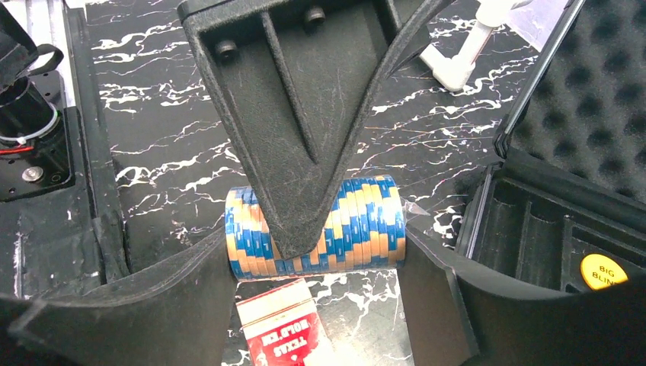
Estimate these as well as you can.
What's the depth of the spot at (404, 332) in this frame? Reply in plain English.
The camera sees the spot at (404, 332) at a depth of 0.09m.
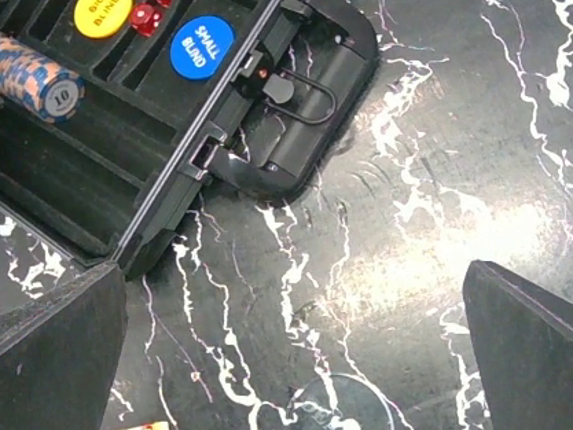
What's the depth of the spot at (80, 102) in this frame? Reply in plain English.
The camera sees the spot at (80, 102) at a depth of 0.44m.
